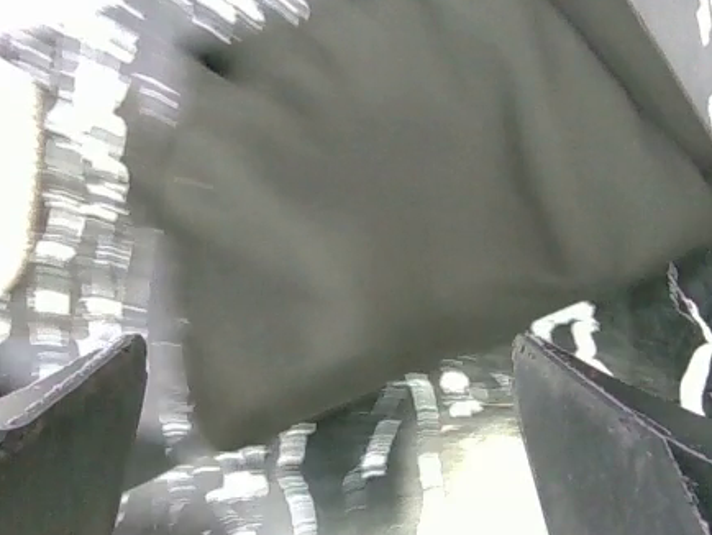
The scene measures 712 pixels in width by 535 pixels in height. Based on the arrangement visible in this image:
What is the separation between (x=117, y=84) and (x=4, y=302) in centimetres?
20.9

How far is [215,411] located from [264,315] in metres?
0.06

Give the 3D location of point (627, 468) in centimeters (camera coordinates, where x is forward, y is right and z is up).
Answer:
(9.3, 3.9, -2.9)

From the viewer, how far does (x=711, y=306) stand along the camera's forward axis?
239mm

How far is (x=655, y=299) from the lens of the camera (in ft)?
0.82

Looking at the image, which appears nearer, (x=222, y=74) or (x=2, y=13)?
(x=222, y=74)

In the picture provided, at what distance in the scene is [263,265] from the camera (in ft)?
1.20

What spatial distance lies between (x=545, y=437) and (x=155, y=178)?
0.36 metres

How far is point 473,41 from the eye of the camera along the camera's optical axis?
31.0 centimetres

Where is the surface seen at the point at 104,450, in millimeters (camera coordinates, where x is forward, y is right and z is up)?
(122, -49, -35)

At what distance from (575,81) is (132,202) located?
0.30 m

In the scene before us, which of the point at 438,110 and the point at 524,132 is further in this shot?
the point at 438,110

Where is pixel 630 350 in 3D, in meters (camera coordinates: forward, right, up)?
(0.252, 0.106, -0.032)

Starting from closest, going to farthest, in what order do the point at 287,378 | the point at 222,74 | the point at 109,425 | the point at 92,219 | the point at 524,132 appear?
1. the point at 109,425
2. the point at 524,132
3. the point at 287,378
4. the point at 222,74
5. the point at 92,219

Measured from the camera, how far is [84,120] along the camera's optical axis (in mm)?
496

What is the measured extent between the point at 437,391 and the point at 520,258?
7.1 centimetres

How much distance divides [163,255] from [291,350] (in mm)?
128

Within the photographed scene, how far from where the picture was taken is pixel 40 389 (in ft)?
0.35

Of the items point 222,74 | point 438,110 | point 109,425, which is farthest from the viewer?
point 222,74

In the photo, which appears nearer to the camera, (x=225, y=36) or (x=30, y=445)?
(x=30, y=445)

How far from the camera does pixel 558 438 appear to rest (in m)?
0.12

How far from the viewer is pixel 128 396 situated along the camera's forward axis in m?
0.14

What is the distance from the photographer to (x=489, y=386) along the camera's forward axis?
28.1 cm
